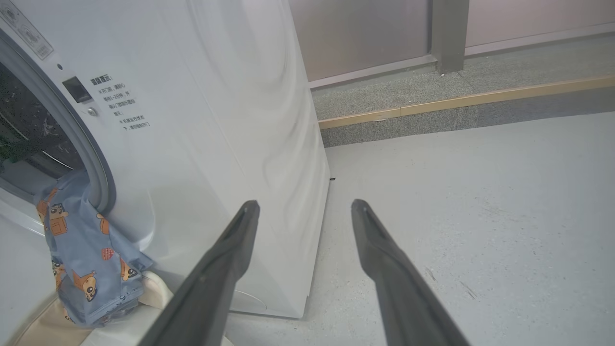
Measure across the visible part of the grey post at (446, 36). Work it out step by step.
Real size ≈ 11.4 cm
Edges: (432, 36), (465, 37)
Size in pixels = √((465 − 432)² + (37 − 36)²) = 33 px
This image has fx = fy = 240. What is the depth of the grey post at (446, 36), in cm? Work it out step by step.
Distance from the camera = focal length × real size / size in pixels = 240 × 11.4 / 33 = 82.9 cm
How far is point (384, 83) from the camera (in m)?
0.95
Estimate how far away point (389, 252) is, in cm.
8.4
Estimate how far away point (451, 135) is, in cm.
77.6
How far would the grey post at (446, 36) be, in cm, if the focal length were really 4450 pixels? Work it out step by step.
Distance from the camera = focal length × real size / size in pixels = 4450 × 11.4 / 33 = 1537.3 cm
